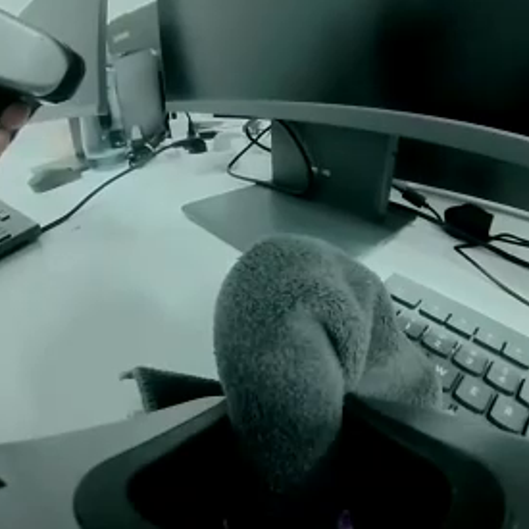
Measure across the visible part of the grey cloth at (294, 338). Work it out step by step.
Real span ≈ 6.5 cm
Opposite edges: (244, 254), (341, 416)
Span in pixels = √((341 - 244)² + (416 - 254)²) = 189 px
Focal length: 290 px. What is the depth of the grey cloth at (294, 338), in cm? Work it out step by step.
Distance from the camera = focal length × real span / span in pixels = 290 × 6.5 / 189 = 10.0 cm
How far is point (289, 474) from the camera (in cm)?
8.3
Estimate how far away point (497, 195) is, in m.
0.358
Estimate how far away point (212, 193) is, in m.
0.390
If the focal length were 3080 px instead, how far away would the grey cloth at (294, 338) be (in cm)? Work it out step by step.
Distance from the camera = focal length × real span / span in pixels = 3080 × 6.5 / 189 = 105.9 cm
